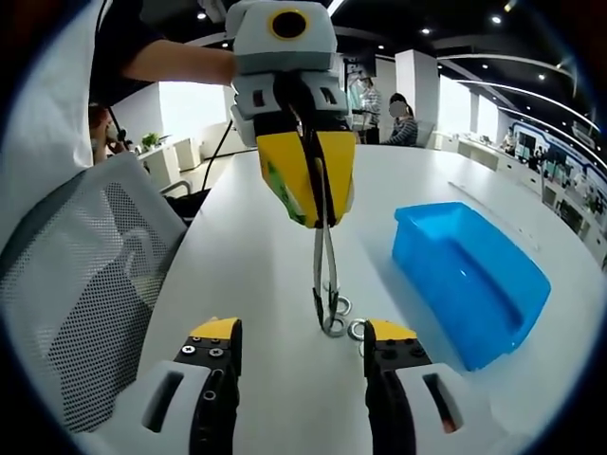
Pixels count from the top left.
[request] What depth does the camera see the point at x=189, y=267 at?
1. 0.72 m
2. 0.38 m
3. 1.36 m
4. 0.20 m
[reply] 4. 0.20 m
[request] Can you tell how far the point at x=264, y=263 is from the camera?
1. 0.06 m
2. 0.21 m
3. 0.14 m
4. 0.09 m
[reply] 2. 0.21 m
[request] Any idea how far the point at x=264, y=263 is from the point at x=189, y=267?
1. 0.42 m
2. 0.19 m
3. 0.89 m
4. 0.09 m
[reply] 4. 0.09 m
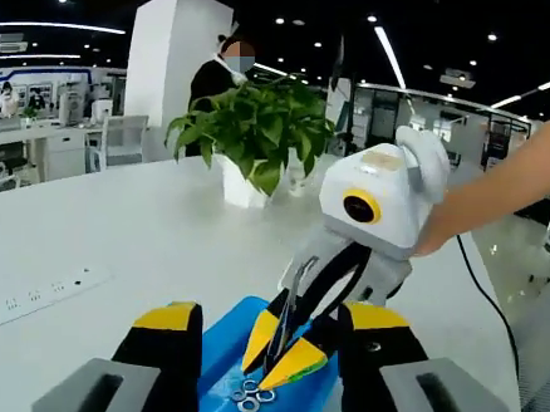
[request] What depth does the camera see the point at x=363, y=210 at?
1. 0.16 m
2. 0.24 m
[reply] 1. 0.16 m
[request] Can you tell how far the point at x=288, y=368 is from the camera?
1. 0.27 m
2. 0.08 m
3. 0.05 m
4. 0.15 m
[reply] 4. 0.15 m
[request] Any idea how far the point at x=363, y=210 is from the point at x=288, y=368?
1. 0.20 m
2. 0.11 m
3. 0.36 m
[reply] 2. 0.11 m
